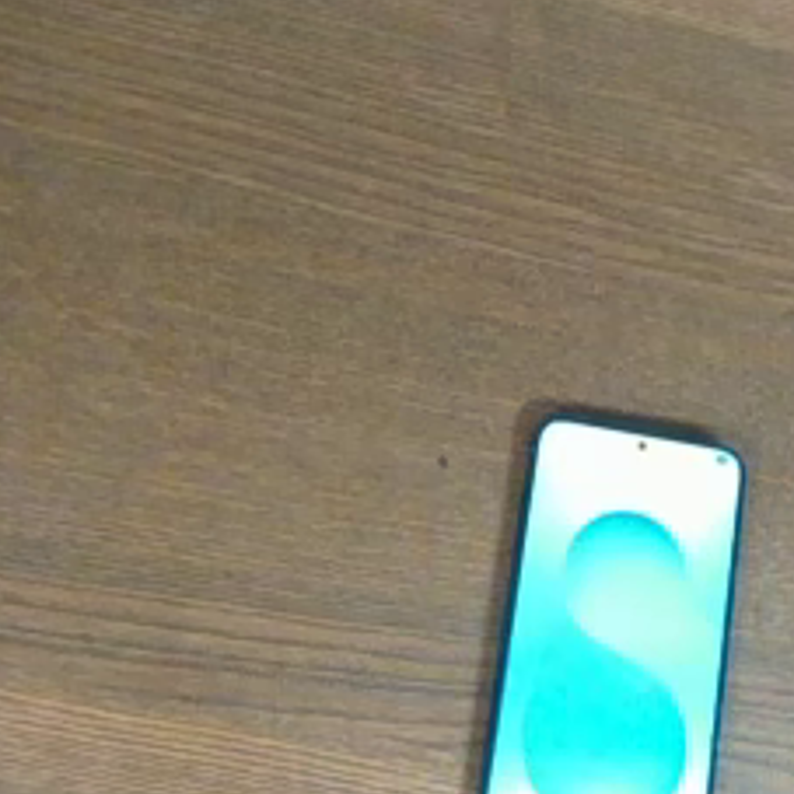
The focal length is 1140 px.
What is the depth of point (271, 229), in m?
0.405
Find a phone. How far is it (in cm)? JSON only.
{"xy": [627, 543], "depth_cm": 38.6}
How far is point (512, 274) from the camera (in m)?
0.412
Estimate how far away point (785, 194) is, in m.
0.433
